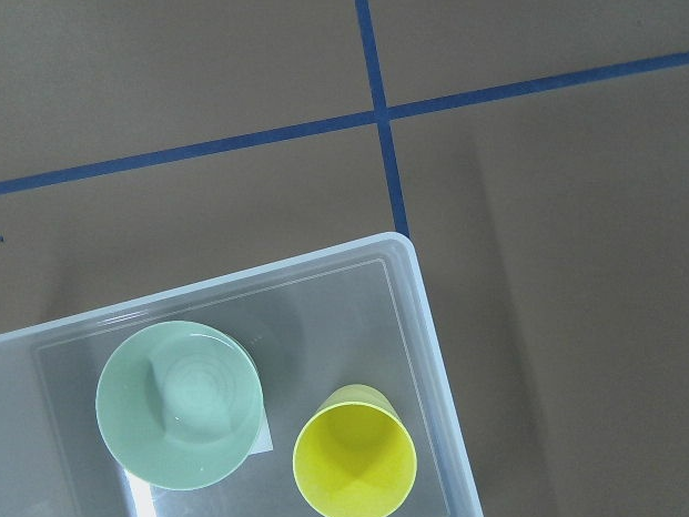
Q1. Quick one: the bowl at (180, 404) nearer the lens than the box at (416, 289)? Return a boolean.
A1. False

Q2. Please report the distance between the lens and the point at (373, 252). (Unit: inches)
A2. About 15 inches from the camera.

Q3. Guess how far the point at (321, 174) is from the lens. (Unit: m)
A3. Somewhere near 0.40 meters.

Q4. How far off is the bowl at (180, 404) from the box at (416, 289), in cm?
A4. It comes to 21 centimeters.

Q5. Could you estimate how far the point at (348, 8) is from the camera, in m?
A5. 0.40 meters.

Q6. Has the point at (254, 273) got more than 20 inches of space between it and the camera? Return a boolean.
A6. False

